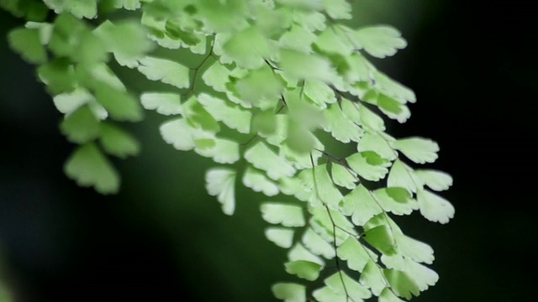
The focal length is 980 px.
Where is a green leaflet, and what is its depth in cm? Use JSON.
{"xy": [92, 169], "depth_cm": 24.8}
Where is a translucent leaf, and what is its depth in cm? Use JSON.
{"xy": [124, 41], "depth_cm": 24.7}
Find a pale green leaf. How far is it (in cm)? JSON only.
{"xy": [306, 66], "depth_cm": 25.8}
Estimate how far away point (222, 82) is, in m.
0.309
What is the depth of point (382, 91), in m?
0.305
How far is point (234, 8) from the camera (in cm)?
26.7
